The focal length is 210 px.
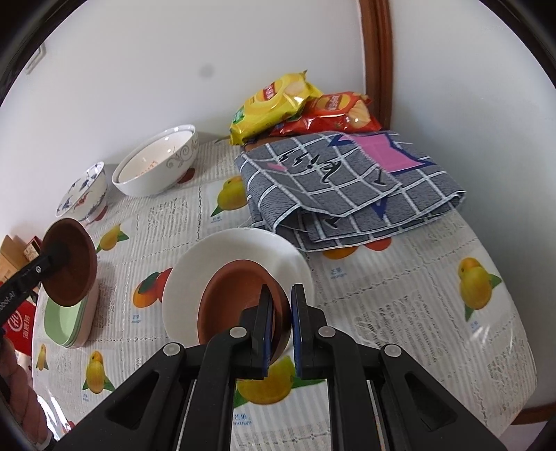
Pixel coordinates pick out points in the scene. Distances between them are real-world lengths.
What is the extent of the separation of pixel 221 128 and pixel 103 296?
16.76 inches

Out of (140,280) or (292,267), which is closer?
(292,267)

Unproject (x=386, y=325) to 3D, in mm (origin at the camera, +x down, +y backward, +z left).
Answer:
(81, -167, -95)

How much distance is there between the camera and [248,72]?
36.1cm

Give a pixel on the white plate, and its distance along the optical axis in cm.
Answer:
[222,257], 18.9 cm

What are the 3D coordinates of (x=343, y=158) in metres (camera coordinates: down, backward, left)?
(-0.105, -0.266, -0.082)

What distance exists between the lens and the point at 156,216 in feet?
1.012

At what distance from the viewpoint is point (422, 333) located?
155 millimetres

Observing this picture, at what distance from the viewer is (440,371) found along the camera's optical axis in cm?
12.7

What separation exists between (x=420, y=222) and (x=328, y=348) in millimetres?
213

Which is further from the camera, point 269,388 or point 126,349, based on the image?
point 126,349

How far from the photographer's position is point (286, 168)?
26.7 centimetres

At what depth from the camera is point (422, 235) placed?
21.6cm

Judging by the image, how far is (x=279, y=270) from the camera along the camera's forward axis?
174mm

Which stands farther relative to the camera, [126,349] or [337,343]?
[126,349]

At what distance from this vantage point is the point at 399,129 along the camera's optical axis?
0.434 meters

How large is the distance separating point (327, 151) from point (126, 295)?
33.7 centimetres

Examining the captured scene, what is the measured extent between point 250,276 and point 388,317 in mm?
138
